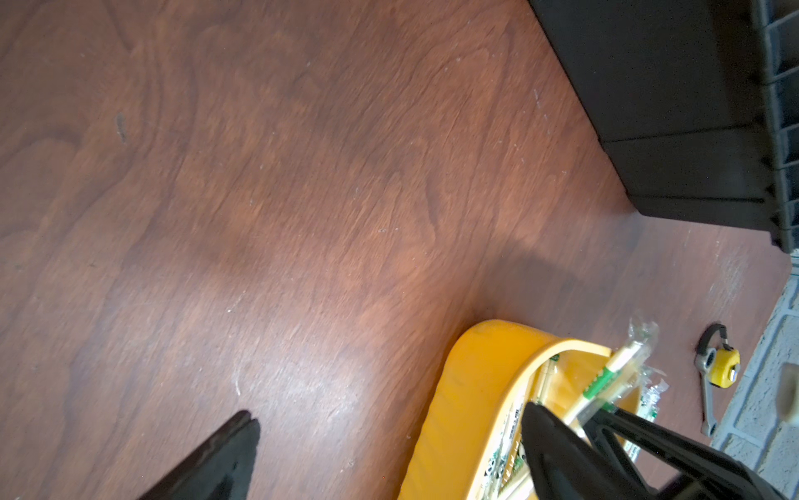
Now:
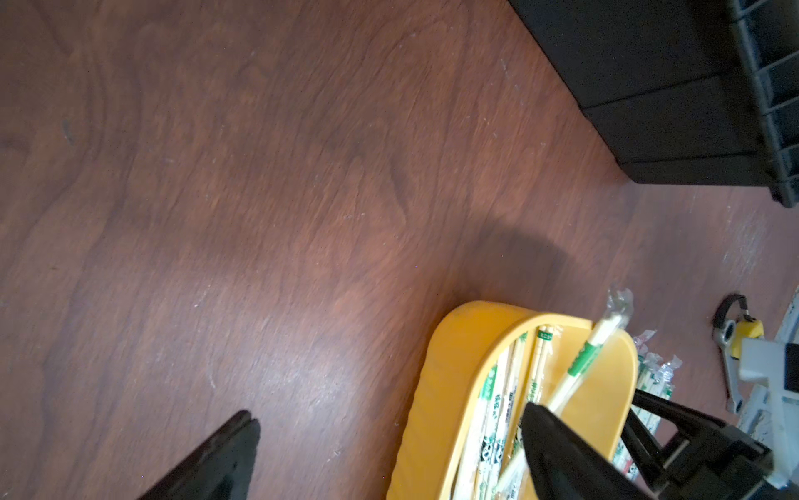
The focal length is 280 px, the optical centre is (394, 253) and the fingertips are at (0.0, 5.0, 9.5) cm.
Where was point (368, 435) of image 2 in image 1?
[381, 447]
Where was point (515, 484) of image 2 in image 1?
[514, 499]
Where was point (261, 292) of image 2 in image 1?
[294, 301]
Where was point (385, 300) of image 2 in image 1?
[409, 314]
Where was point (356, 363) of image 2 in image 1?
[376, 375]
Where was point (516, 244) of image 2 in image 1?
[532, 266]
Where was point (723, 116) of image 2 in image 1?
[737, 165]
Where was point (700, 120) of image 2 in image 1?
[715, 165]
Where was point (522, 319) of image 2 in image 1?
[550, 343]
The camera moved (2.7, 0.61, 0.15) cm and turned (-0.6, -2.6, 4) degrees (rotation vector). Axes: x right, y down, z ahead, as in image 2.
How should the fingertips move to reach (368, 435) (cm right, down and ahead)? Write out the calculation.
Same point in image 1: (381, 447)
Lens distortion: small
Corrected for the turn = (381, 447) rotated by (0.6, 2.6, -4) degrees = (407, 443)
Disparity in x = 407 - 368 = 39 px
Pixels from centre = 407 - 394 = 13 px
Depth = (focal length * move right - pixels from centre * move ahead) / disparity = (280 * 2.7 - 13 * 0.15) / 39 = (756 - 1.95) / 39 = 754.05 / 39 = 19.3 cm
Right of the camera ~ -1.8 cm
Down from the camera ~ 11.7 cm
Offset = (right, down, depth) - fingertips = (-1.8, 11.7, 19.3) - (0.0, 5.0, 9.5) = (-1.8, 6.7, 9.8) cm
Between the fingers? no
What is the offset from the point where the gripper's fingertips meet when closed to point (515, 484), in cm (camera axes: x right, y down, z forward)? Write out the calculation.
Same point in image 1: (514, 499)
Lens distortion: small
Corrected for the turn = (514, 499) rotated by (0.6, 2.6, -4) degrees = (545, 490)
Disparity in x = 545 - 515 = 30 px
Pixels from centre = 545 - 394 = 151 px
Depth = (focal length * move right - pixels from centre * move ahead) / disparity = (280 * 2.7 - 151 * 0.15) / 30 = (756 - 22.65) / 30 = 733.35 / 30 = 24.4 cm
Right of the camera ~ 10.6 cm
Down from the camera ~ 18.9 cm
Offset = (right, down, depth) - fingertips = (10.6, 18.9, 24.4) - (0.0, 5.0, 9.5) = (10.6, 13.9, 14.9) cm
Between the fingers? no
